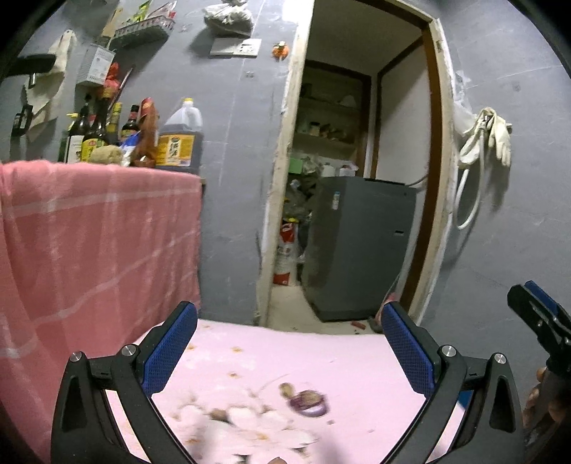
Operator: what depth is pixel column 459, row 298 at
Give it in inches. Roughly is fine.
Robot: Approx. 28 inches
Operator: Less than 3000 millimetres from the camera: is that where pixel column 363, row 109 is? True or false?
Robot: True
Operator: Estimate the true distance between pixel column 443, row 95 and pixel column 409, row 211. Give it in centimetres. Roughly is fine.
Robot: Approx. 71 centimetres
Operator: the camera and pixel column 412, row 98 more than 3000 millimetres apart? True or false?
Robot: False
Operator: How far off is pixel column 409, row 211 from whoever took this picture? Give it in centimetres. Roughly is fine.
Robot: Approx. 115 centimetres
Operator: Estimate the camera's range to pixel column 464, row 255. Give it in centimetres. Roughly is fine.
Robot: Approx. 73 centimetres
